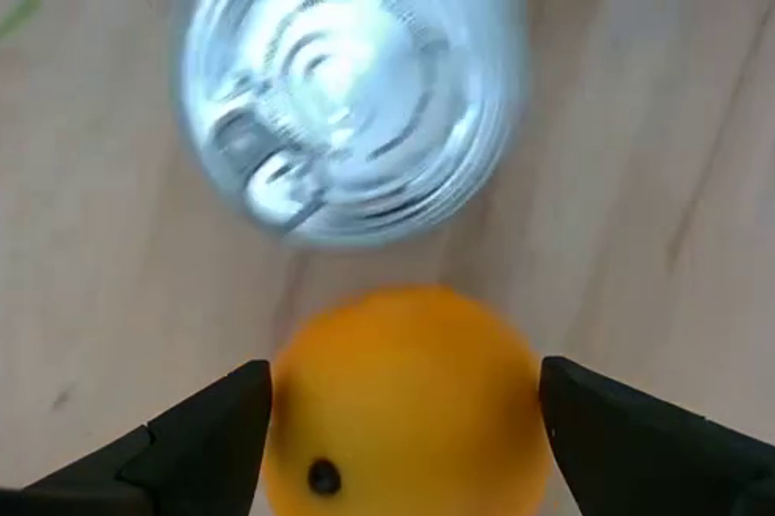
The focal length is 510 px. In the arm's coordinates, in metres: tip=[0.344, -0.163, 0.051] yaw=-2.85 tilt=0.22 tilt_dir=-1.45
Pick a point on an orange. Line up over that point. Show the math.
Orange: at (399, 424)
Where the gripper would land: (404, 376)
Gap right in the picture ≈ -0.001 m
Gap up in the picture ≈ -0.008 m
Picture right, in the arm's axes = (cos(yaw), sin(yaw)) = (cos(-2.85), sin(-2.85)) = (-0.958, -0.287)
Picture up, in the arm's axes = (-sin(yaw), cos(yaw)) = (0.287, -0.958)
Move = gap right × picture right + gap up × picture up = -0.001 × (-0.958, -0.287) + (-0.008) × (0.287, -0.958) = (-0.001, 0.008) m
Target = tip + move = (0.344, -0.163) + (-0.001, 0.008) = (0.343, -0.155) m
Distance to move = √((-0.001)² + 0.008²) = 0.008 m
Already lined up (within 0.02 m)? 0.008 < 0.02, so yes
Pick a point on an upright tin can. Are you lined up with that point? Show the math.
Upright tin can: at (345, 109)
Where the gripper would land: (404, 376)
Gap right in the picture ≈ -0.012 m
Gap up in the picture ≈ 0.061 m
Picture right, in the arm's axes = (cos(yaw), sin(yaw)) = (cos(-2.85), sin(-2.85)) = (-0.958, -0.287)
Picture up, in the arm's axes = (-sin(yaw), cos(yaw)) = (0.287, -0.958)
Move = gap right × picture right + gap up × picture up = -0.012 × (-0.958, -0.287) + 0.061 × (0.287, -0.958) = (0.029, -0.055) m
Target = tip + move = (0.344, -0.163) + (0.029, -0.055) = (0.373, -0.218) m
Distance to move = √(0.029² + (-0.055)²) = 0.062 m
Lined up (within 0.02 m)? 0.062 ≥ 0.02, so no
